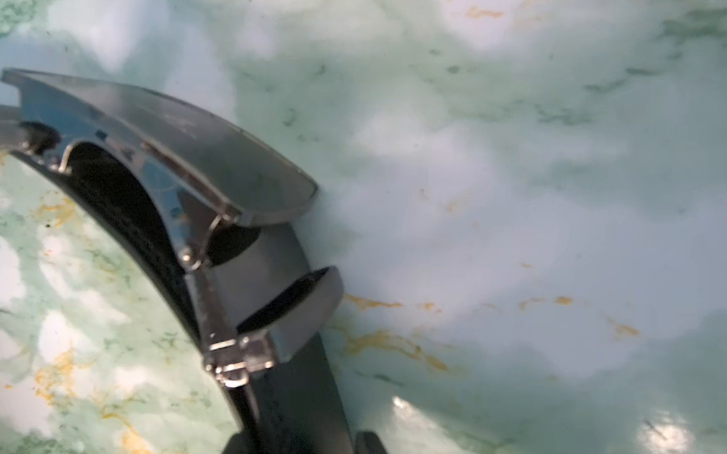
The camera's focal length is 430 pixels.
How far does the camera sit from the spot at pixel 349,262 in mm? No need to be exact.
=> ~112 millimeters.
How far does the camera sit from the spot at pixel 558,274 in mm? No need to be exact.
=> ~102 millimeters.
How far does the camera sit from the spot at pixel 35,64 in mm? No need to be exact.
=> ~124 millimeters.
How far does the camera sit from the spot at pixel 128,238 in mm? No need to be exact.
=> ~87 millimeters.
